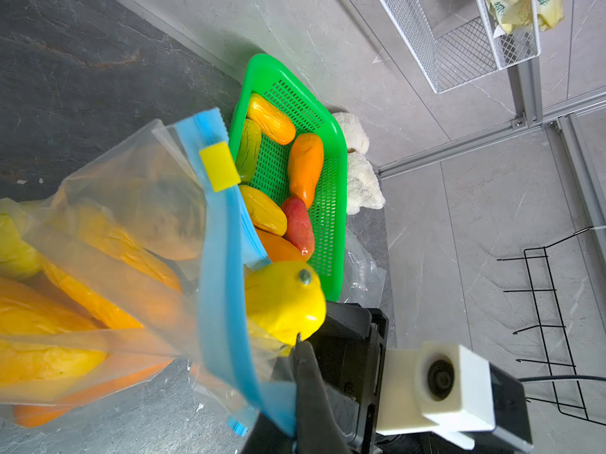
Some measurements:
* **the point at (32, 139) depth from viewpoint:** 10.1 in.
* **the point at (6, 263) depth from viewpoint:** 8.1 in.
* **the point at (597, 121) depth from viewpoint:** 24.0 in.
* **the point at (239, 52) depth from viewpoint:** 18.3 in.
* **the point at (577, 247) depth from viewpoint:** 24.2 in.
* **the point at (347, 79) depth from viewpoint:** 21.4 in.
